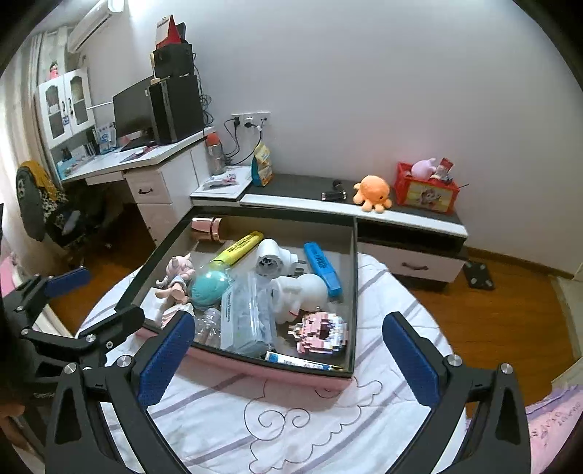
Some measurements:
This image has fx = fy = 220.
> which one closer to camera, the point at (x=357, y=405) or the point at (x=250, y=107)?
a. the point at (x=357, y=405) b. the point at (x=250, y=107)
a
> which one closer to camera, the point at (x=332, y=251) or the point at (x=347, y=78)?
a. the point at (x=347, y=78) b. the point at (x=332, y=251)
b
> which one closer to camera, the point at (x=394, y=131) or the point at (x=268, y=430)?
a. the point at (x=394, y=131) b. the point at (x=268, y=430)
b
